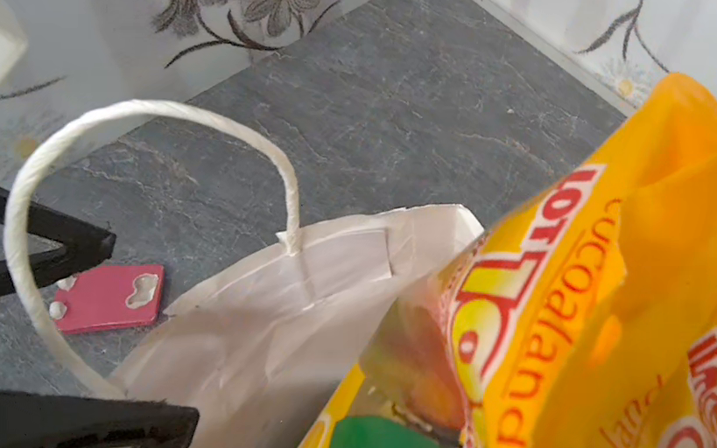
**Distance of the spot at pixel column 516, row 132 from the lens, in cm?**
~60.5 cm.

**closer to camera: the spot at pixel column 331, row 254 or the spot at pixel column 312, row 156?**
The spot at pixel column 331, row 254.

**What is the direct line distance between the spot at pixel column 134, row 32 and the spot at pixel column 307, row 77, in cm?**
~16.2 cm.

**please estimate depth for the spot at pixel column 193, row 325
Measure in cm.**
~26.5 cm.

**the spot at pixel column 307, row 77 further than 40 cm from cam**
Yes.

**What's the distance to the spot at pixel column 134, row 32 from the camera position, in cm?**
~62.5 cm.

**What distance is there between the spot at pixel column 312, row 156 and the spot at pixel column 193, row 325, in cm?**
~35.8 cm.

**Find out if the spot at pixel column 164, row 146 is farther than 100 cm from the camera**
No.

